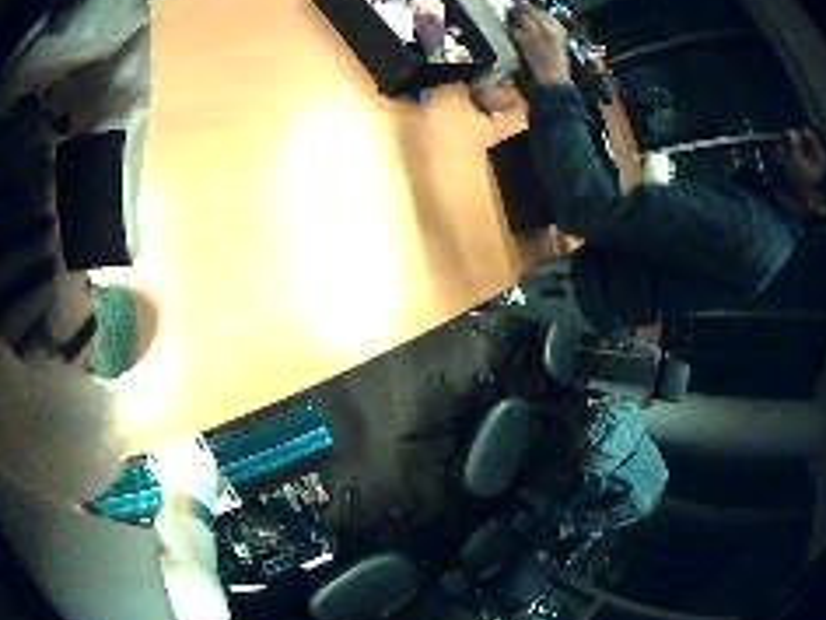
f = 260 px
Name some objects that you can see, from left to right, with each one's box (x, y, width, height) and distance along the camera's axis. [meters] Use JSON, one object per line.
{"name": "office chair", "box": [462, 396, 206, 150], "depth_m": 1.065}
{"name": "black electronic device", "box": [486, 133, 70, 98], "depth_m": 0.670}

